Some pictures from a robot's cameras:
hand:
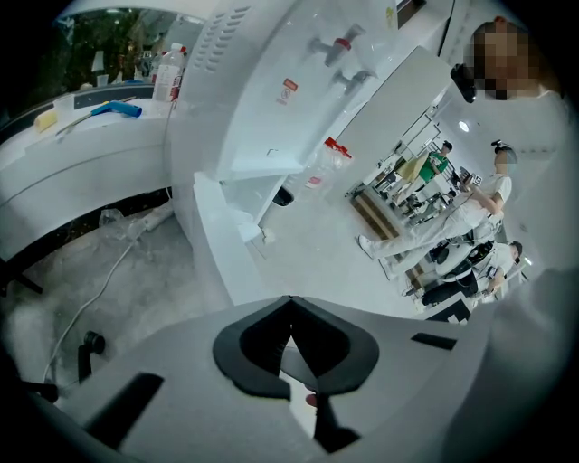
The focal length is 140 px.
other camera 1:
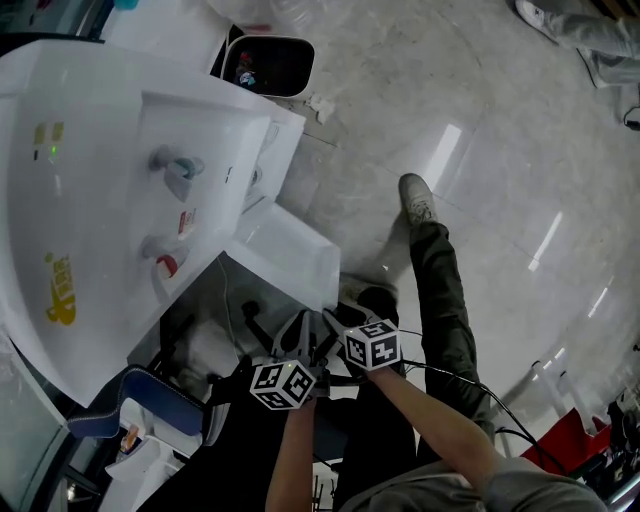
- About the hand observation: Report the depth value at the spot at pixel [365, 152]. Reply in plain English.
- Roughly 104.7 centimetres.
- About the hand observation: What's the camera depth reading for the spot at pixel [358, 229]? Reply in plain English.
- 148.4 centimetres, roughly.
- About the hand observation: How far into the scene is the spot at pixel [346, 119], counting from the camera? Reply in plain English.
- About 100.5 centimetres from the camera.
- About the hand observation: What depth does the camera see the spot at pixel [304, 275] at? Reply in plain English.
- It's roughly 69.0 centimetres from the lens.
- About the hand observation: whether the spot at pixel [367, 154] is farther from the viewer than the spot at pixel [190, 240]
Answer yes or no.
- Yes.
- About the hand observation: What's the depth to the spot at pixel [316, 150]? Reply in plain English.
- Roughly 35.8 centimetres from the viewpoint.
